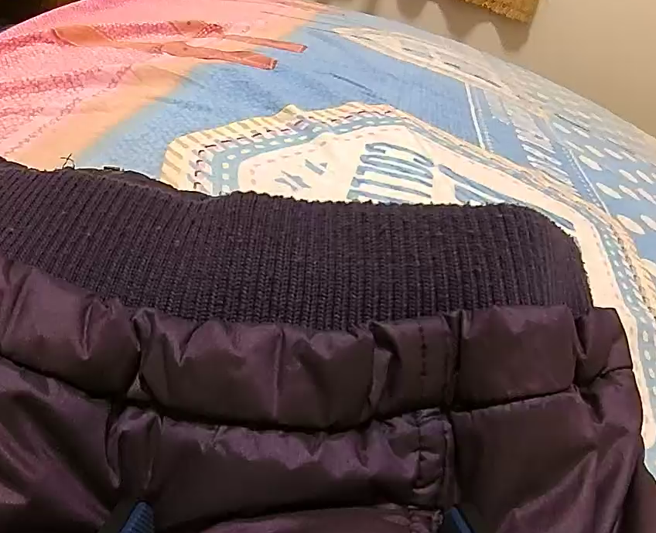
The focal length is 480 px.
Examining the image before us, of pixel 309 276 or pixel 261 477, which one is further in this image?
pixel 309 276

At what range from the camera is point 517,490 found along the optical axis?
10.4 cm

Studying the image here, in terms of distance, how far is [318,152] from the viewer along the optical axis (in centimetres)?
31.0

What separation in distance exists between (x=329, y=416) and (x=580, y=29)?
2.05 meters

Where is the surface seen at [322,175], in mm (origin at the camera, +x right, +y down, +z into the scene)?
(-3, -55, 286)

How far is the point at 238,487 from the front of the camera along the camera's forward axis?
0.10 metres

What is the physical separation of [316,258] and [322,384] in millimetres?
38

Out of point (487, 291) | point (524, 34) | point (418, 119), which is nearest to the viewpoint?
point (487, 291)

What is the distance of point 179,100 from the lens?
1.115ft

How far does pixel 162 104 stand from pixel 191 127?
0.157 feet

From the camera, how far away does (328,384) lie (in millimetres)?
113

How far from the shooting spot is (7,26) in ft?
4.62

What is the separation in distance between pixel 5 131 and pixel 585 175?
20.13 inches

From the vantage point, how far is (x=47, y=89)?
33.2 centimetres

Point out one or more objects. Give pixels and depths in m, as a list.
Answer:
- trousers (261,411): 0.110 m

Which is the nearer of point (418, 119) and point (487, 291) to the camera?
point (487, 291)

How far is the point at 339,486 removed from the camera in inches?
4.16

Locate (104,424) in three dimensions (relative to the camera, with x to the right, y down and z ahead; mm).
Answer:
(-56, 37, 106)
